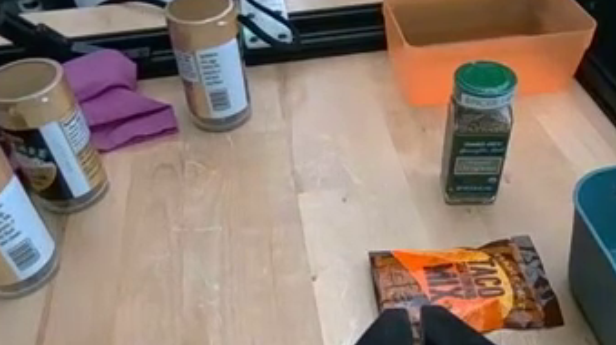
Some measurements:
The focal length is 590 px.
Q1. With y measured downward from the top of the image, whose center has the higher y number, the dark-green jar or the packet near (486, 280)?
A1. the packet

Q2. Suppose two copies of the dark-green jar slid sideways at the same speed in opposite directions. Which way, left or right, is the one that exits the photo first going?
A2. right

